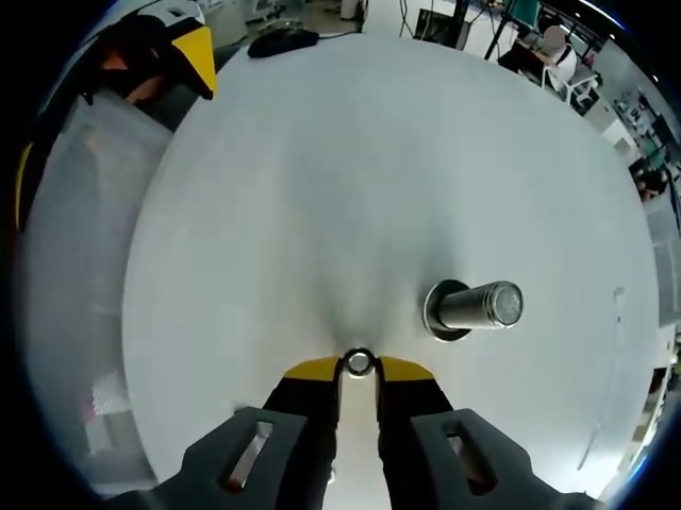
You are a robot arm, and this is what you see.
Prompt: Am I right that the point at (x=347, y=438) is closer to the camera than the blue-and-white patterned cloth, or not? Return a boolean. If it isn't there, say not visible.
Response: not visible

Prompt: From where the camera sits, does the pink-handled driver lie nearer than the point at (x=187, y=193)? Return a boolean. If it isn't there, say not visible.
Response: not visible

Prompt: Determine whether the large steel bolt or the point at (x=285, y=77) is closer to the camera. Tell me briefly. If it isn't there, say not visible.
Response: Closer: the large steel bolt

